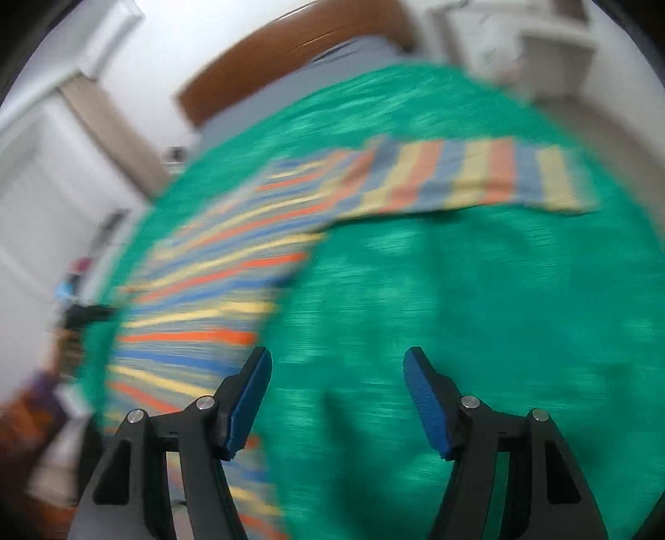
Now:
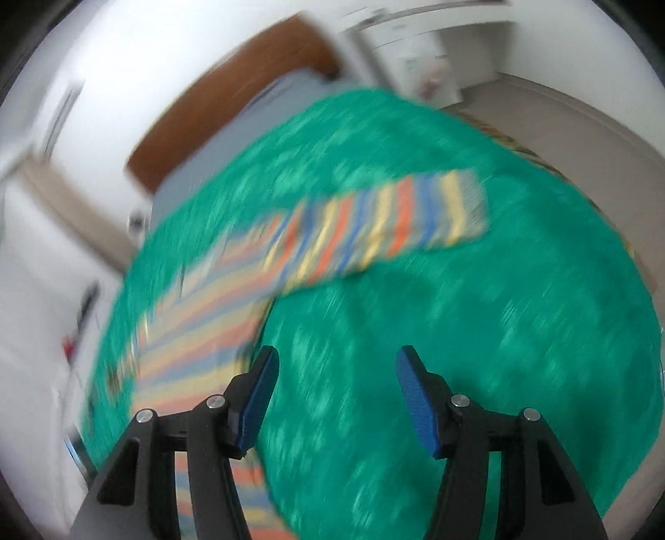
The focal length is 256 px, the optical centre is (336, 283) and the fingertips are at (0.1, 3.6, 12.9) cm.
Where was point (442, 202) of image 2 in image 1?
[544, 170]
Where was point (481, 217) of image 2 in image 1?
[587, 194]
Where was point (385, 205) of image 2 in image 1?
[479, 157]
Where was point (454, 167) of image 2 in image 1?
[556, 142]
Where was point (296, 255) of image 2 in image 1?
[364, 187]
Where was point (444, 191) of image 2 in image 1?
[548, 160]
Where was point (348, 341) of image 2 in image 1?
[420, 284]
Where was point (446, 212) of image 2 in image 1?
[549, 180]
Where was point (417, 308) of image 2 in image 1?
[513, 264]
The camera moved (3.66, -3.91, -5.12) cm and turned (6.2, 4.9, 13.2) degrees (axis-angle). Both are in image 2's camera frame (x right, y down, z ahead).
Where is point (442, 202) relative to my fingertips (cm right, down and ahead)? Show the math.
Match in image 1: (544, 170)
Lens distortion: too large to triangulate
Depth by eye ≈ 23.3 cm
Right of the camera ≈ 10.7 cm
Down from the camera ≈ -8.2 cm
Offset = (right, down, depth) - fingertips = (10.7, -8.2, 23.3) - (0.1, 3.6, 12.9) = (10.6, -11.8, 10.4) cm
Between the fingers? no
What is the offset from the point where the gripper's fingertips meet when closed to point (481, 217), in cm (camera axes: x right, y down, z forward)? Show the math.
Match in image 1: (587, 194)
Lens distortion: too large to triangulate
Depth by eye ≈ 20.1 cm
Right of the camera ≈ 13.4 cm
Down from the camera ≈ -6.1 cm
Offset = (right, down, depth) - fingertips = (13.4, -6.1, 20.1) - (0.1, 3.6, 12.9) = (13.3, -9.7, 7.2) cm
Between the fingers? no
